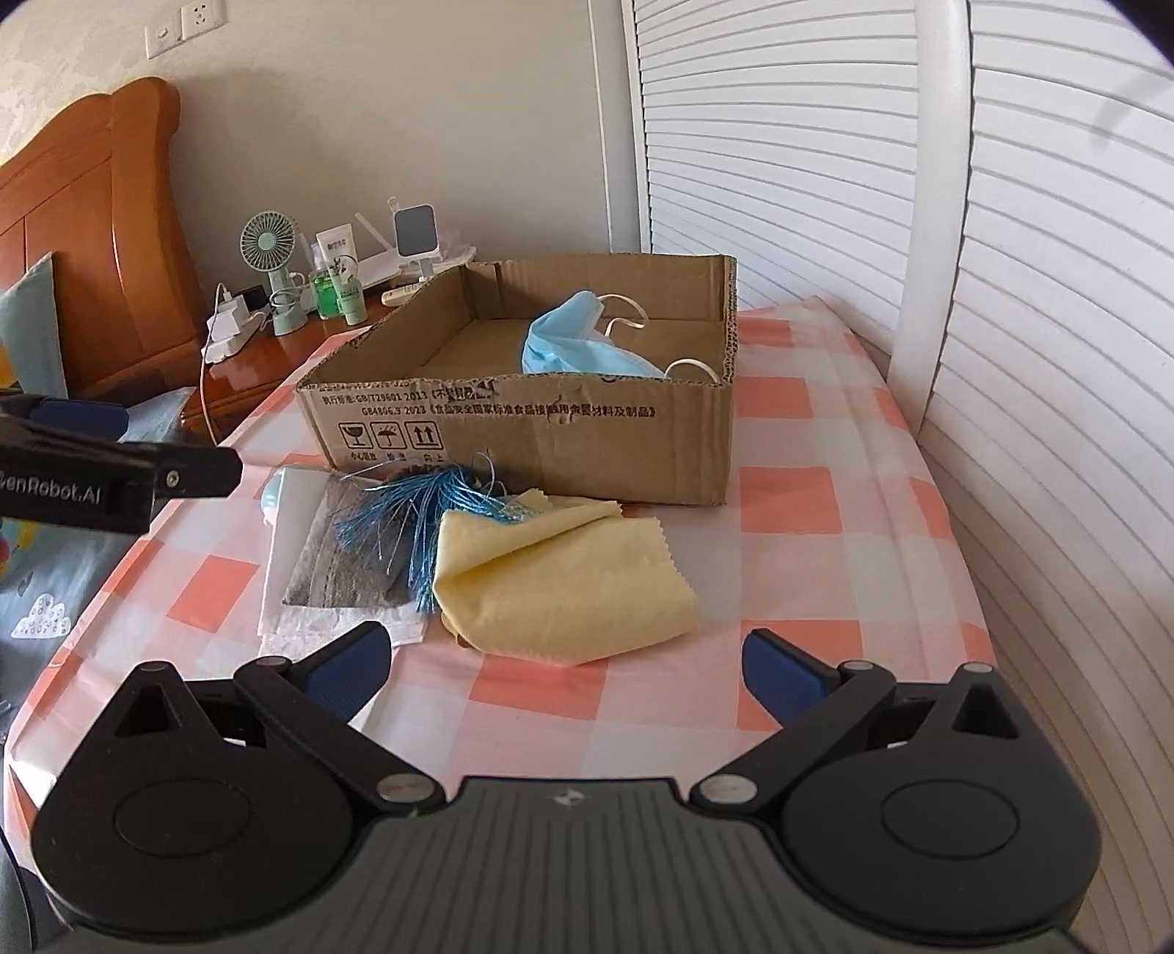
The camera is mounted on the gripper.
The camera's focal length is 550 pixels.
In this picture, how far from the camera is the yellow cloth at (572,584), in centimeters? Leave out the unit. 22.1
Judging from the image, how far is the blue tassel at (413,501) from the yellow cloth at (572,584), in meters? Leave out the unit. 0.100
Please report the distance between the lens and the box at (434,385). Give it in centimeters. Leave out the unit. 27.5
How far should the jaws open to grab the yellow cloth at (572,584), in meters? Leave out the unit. 0.107
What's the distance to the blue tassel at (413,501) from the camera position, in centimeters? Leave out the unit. 26.9
